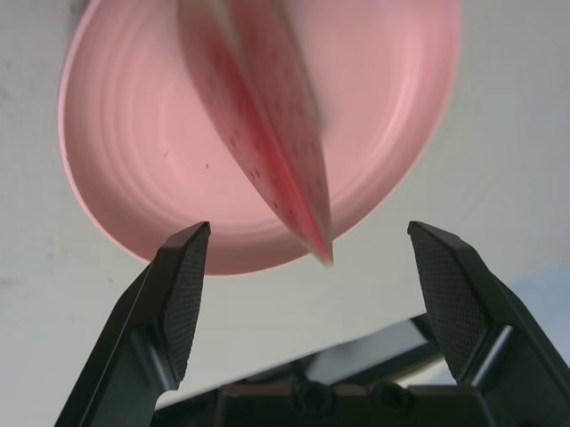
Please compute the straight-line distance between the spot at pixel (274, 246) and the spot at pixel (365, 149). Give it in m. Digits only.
0.089
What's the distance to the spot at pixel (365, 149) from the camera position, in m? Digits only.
0.223
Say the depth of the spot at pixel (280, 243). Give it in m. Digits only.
0.247
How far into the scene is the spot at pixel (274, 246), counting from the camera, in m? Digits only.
0.245
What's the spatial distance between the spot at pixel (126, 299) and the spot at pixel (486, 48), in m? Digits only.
0.231
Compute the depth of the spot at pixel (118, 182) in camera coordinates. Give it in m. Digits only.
0.170
